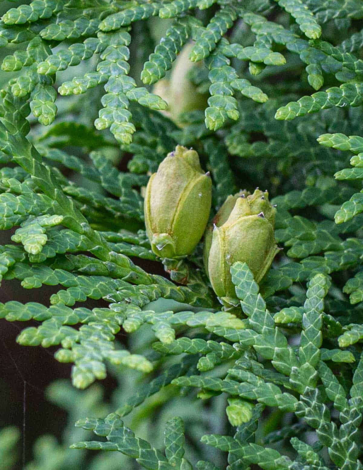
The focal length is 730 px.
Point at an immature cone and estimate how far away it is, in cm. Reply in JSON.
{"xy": [240, 240], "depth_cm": 7.2}
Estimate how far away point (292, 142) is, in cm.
9.5
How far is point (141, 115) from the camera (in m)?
0.098
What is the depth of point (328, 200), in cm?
9.1
